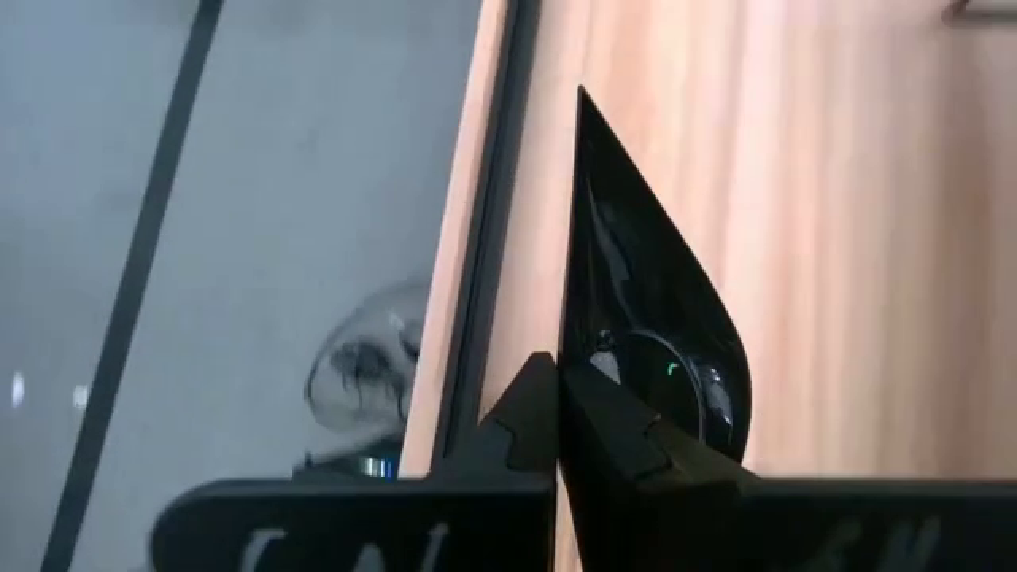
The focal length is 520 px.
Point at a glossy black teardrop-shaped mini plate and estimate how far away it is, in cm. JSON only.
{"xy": [647, 326], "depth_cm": 11.0}
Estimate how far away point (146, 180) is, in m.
1.308
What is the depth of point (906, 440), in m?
0.272
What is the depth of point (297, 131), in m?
1.287
